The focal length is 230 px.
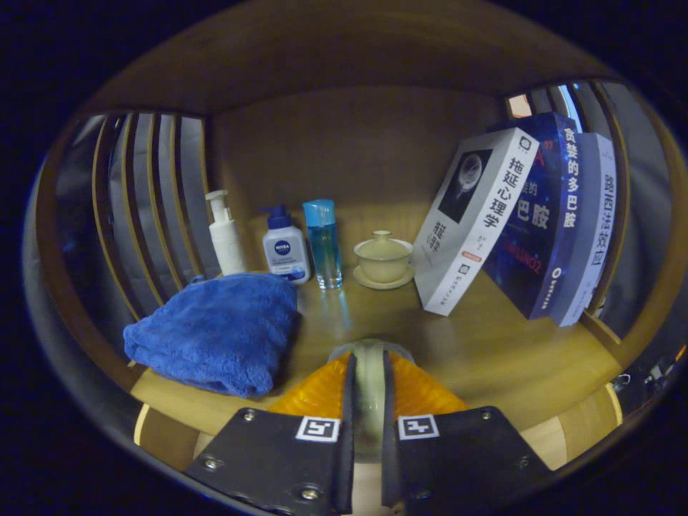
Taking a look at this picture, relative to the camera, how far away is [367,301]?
0.968ft

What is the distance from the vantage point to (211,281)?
267 millimetres

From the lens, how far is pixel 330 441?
5.2 centimetres

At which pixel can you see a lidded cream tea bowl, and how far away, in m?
[382, 259], 0.281 m

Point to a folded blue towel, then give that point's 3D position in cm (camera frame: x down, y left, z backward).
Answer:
[218, 331], at (7.1, 11.2, -17.5)

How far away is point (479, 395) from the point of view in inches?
5.24

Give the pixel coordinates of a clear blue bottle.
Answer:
(323, 244)

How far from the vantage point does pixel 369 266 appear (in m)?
0.296

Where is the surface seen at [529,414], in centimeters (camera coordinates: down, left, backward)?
(14.0, -13.9, -9.4)

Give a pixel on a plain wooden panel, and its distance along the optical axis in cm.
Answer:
(351, 142), 32.5 cm

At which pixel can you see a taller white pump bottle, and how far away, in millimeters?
[225, 232], 321 millimeters

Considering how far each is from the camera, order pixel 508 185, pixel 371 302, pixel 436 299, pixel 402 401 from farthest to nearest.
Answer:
pixel 371 302 > pixel 436 299 > pixel 508 185 > pixel 402 401

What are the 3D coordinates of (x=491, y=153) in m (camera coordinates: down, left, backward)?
(-0.129, -0.150, -0.187)

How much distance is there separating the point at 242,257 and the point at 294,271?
90 mm

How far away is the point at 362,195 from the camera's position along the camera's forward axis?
360 mm

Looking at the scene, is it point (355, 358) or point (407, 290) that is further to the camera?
point (407, 290)

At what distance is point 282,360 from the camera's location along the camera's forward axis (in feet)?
0.683

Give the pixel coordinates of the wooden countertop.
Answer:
[488,352]

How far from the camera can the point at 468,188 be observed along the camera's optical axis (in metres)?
0.229

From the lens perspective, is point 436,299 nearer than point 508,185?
No

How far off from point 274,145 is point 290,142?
0.091 feet

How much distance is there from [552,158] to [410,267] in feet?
0.826

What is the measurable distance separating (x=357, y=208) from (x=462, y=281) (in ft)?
0.712
